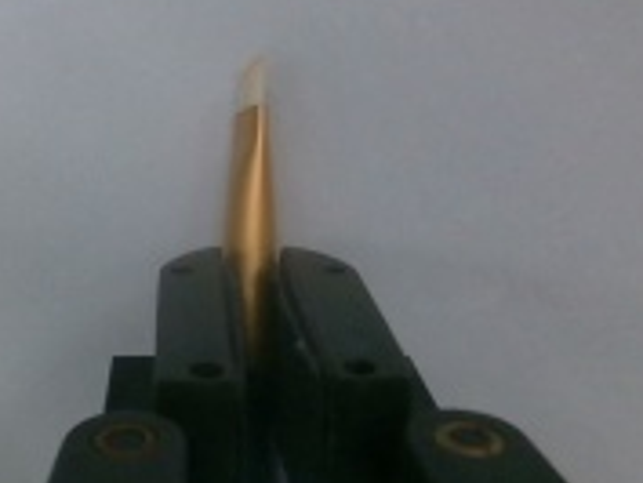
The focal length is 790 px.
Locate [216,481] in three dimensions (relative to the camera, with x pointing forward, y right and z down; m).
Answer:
(0.070, -0.010, 0.022)

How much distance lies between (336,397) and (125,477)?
0.78 inches

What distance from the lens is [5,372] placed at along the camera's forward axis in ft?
0.338

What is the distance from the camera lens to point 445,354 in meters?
0.111

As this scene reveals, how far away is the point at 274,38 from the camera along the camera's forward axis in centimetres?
11.0

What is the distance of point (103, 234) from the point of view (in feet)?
0.347

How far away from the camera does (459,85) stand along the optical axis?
0.371 ft

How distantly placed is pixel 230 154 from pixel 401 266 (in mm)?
28

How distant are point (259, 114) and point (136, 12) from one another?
2.2 cm

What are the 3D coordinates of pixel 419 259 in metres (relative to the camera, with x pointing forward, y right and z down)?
(0.111, 0.013, 0.003)

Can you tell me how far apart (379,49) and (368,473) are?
6.2cm

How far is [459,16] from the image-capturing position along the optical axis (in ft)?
0.373

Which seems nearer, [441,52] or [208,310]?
[208,310]

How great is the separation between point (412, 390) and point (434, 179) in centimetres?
4.7

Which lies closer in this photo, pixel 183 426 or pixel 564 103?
pixel 183 426

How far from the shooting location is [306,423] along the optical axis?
0.075m

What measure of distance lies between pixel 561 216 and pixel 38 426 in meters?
0.077

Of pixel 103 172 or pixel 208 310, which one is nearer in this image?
pixel 208 310

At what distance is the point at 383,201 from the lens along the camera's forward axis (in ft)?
0.364

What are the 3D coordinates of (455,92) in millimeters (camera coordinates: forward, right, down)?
(113, 18, -20)

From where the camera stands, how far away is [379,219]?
0.364ft
